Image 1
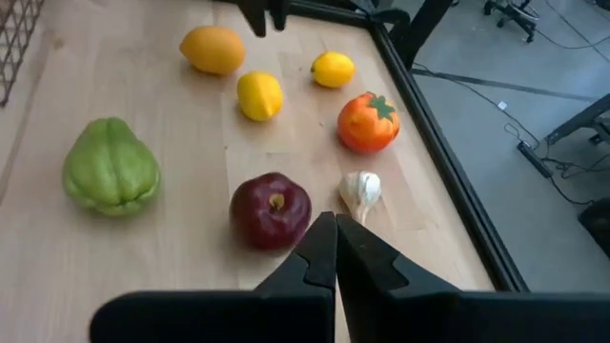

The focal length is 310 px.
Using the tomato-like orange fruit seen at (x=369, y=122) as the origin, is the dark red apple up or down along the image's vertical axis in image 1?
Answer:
Down
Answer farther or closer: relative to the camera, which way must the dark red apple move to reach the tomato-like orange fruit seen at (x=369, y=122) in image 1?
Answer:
Farther
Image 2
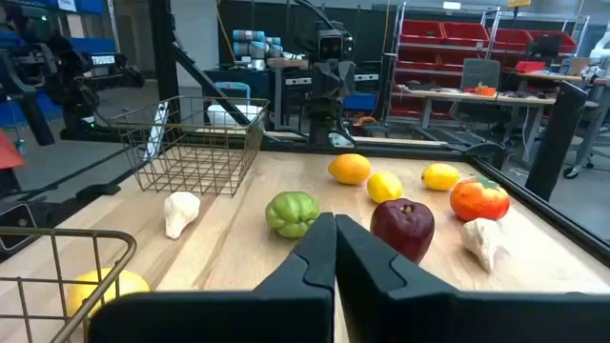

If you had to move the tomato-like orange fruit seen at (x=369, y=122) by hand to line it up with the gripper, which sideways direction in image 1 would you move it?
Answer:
Left
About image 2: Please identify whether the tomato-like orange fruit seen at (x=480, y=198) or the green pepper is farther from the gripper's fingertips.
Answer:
The tomato-like orange fruit
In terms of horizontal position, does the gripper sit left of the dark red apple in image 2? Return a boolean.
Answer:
True
